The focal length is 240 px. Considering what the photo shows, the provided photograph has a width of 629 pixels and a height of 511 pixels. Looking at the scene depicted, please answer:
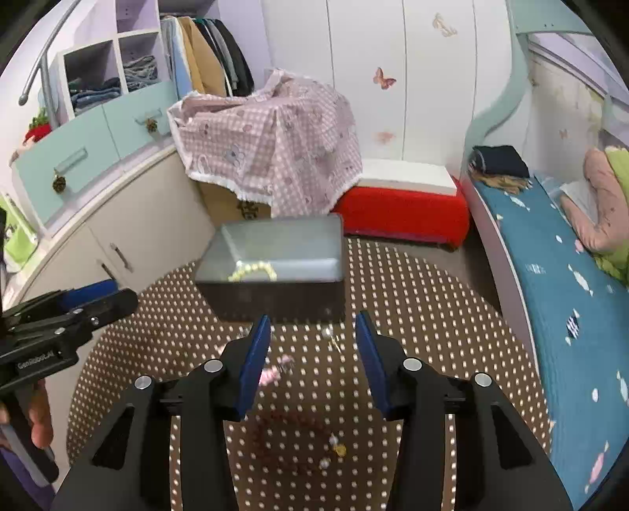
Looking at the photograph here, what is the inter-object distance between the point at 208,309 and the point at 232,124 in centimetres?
64.7

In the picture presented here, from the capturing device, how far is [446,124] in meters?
1.05

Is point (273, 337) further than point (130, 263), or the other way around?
point (130, 263)

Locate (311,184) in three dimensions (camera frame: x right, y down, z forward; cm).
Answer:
(0.3, -28.0, 84.3)

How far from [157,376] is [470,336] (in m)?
0.34

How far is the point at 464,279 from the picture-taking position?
109.5cm

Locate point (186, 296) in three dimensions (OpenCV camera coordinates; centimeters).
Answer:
(-16.5, 4.5, 29.2)

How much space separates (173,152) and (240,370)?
0.96 meters

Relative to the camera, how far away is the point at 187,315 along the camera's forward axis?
0.873 ft

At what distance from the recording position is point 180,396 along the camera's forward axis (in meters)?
0.06

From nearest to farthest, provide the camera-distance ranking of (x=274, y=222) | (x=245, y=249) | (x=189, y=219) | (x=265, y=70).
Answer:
(x=245, y=249), (x=274, y=222), (x=189, y=219), (x=265, y=70)

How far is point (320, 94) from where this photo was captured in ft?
2.93

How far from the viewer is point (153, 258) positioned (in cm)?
76.1

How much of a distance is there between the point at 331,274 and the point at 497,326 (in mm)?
197

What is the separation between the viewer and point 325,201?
98.2 cm

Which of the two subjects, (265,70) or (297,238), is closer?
(297,238)

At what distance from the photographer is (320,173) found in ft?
3.07
